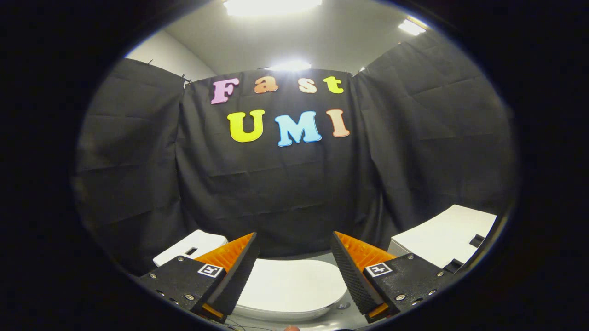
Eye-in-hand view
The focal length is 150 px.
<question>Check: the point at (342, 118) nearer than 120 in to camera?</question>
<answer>Yep.</answer>
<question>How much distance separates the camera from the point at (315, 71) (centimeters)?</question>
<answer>131.5 cm.</answer>
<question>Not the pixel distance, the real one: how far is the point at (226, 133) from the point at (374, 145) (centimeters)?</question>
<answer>121.4 cm.</answer>
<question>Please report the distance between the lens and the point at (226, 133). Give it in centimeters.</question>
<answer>108.6 cm.</answer>
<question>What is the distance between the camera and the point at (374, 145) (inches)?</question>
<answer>44.3 in.</answer>
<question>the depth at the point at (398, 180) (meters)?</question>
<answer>0.932 m.</answer>
